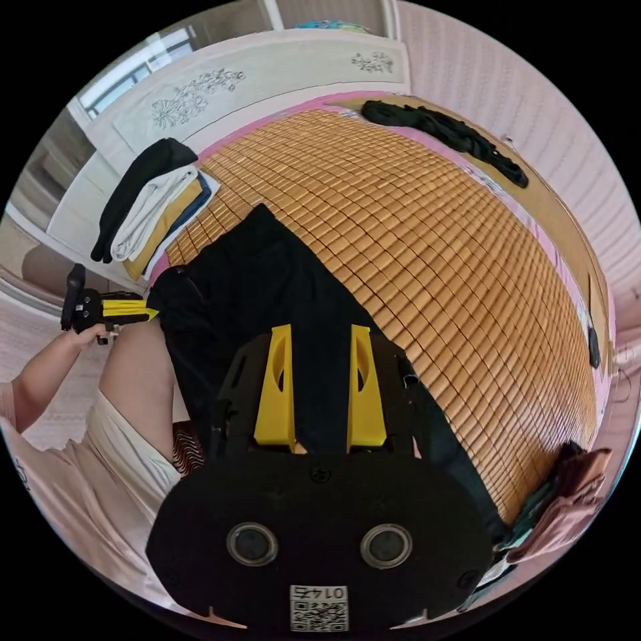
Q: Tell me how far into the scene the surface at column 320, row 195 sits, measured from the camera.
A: The depth is 0.306 m.
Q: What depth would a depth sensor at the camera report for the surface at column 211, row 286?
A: The depth is 0.272 m.
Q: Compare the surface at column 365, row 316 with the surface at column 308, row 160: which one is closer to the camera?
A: The surface at column 365, row 316 is nearer the lens.
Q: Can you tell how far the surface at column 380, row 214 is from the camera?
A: About 0.280 m from the camera.
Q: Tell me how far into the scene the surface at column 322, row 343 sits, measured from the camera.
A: 0.239 m.
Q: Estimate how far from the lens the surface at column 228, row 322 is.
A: It's about 0.258 m away.
